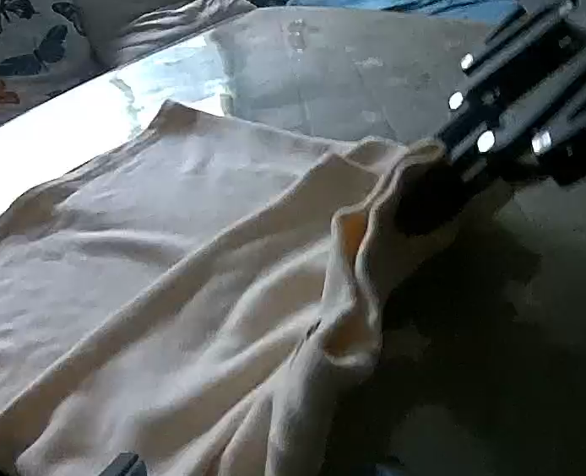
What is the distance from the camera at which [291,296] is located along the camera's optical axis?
0.866ft

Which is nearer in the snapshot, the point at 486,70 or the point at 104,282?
the point at 486,70

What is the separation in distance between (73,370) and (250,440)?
11.2 centimetres

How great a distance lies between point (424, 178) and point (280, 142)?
0.204 metres

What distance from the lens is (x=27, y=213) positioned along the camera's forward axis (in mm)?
405

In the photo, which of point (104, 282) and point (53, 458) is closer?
point (53, 458)

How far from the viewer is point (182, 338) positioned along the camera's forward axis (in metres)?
0.262

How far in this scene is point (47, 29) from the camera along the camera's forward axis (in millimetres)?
1791

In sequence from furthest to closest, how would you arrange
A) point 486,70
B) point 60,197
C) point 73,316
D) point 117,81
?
1. point 117,81
2. point 60,197
3. point 73,316
4. point 486,70

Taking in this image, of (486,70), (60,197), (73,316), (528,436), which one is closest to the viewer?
(528,436)

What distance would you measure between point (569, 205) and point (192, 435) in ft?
0.777

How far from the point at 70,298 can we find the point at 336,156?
0.160 meters

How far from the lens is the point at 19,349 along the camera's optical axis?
0.286 metres

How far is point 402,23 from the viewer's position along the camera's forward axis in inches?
26.28

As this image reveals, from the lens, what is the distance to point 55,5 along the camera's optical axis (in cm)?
181.0

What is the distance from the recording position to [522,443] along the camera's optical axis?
201 mm

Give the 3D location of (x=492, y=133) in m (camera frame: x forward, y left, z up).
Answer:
(0.214, -0.071, 0.038)

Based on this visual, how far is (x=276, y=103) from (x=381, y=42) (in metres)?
0.172

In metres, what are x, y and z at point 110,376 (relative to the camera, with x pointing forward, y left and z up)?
(0.248, 0.076, -0.057)

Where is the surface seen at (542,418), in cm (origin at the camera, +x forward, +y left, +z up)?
(20.9, -9.2, -6.3)

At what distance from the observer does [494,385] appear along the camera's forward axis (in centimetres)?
22.6

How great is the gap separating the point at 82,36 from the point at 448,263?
1.868 metres

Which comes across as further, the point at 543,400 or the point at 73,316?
the point at 73,316
